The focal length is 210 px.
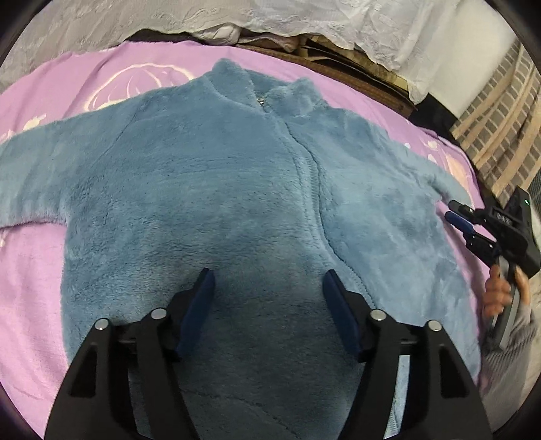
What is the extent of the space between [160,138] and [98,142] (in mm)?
59

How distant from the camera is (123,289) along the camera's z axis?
0.270 ft

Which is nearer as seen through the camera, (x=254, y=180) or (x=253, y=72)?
(x=254, y=180)

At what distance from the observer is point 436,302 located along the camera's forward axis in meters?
0.13

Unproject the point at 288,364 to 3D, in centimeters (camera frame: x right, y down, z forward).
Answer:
(1.0, 7.0, 8.6)

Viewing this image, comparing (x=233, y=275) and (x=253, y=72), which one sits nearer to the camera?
(x=233, y=275)

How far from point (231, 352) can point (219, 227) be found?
69 millimetres

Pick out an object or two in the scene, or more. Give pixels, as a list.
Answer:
- lilac blanket [30, 291]

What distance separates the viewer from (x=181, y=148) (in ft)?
0.45

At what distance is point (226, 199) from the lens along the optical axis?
0.12m

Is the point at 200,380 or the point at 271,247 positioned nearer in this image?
the point at 200,380

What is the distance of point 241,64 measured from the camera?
0.844ft

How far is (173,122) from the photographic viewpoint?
15.1 cm

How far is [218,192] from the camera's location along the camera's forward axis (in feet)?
0.41

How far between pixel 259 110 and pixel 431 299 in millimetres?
249

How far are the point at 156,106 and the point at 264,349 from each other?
0.22 metres

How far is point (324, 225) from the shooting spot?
0.464 feet

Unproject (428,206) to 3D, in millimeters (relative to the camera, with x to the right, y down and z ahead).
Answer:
(196, -19, 200)
